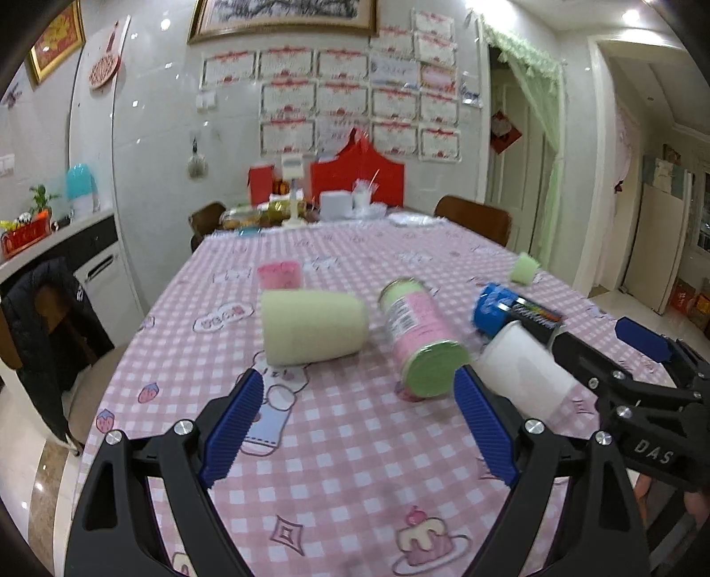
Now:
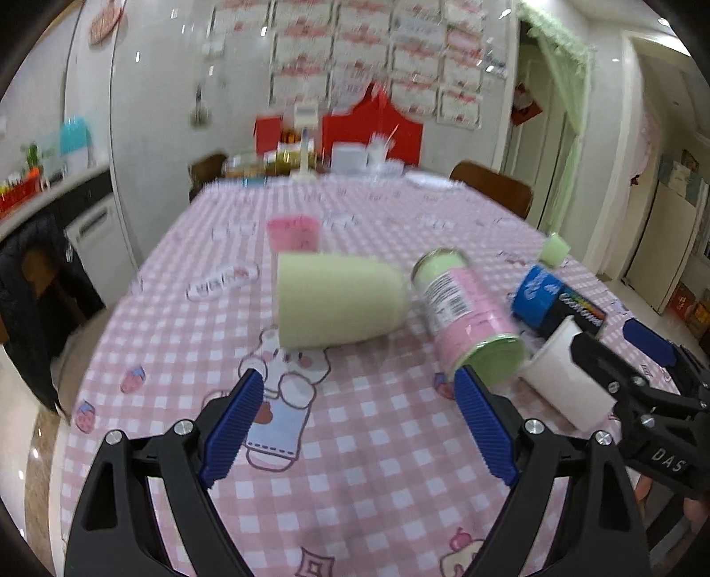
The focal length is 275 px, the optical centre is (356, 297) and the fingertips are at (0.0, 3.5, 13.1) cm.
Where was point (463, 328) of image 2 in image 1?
[409, 339]
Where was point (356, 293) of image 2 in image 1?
[323, 318]
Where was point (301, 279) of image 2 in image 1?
[281, 310]
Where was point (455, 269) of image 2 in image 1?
[410, 293]
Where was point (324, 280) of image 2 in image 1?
[298, 309]
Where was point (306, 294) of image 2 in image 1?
[284, 320]
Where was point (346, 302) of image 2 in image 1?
[316, 325]
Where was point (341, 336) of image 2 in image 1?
[316, 354]
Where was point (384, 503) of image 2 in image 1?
[347, 482]
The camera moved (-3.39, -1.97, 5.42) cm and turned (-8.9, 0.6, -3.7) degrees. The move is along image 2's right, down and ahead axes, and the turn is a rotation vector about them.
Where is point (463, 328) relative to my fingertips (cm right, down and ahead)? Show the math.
Same point in image 1: (409, 339)
Lens distortion: too large to triangulate
Estimated depth ≈ 18.6 cm
Right of the camera ≈ 7.7 cm
Down from the camera ≈ 2.2 cm
From the fingertips = (right, down, depth) - fingertips = (7.7, 2.2, 18.6) - (0.0, 3.5, 13.1) = (7.7, -1.3, 5.5) cm
Is that point where the fingertips would close? no
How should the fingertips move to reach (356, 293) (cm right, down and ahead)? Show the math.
Same point in image 1: (323, 318)
Lens distortion: small
Without the rotation = (323, 318) rotated by (8.9, -0.6, 3.7) degrees = (320, 273)
Parallax in x = 320 - 356 = -36 px
Pixels from centre = 320 - 356 = -36 px
Depth = (focal length * move right - pixels from centre * move ahead) / parallax = (275 * (-3.39) - (-36) * 5.42) / (-36) = (-932.25 - (-195.12)) / (-36) = -737.13 / (-36) = 20.5 cm
Right of the camera = (x - centre x) * depth / focal length = (356 - 356) * 20.5 / 275 = 0.0 cm
Down from the camera = (y - centre y) * depth / focal length = (293 - 297) * 20.5 / 275 = -0.3 cm
From the fingertips = (right, down, depth) - fingertips = (0.0, -0.3, 20.5) - (0.0, 3.5, 13.1) = (0.0, -3.8, 7.4) cm
Is that point where the fingertips would close? no
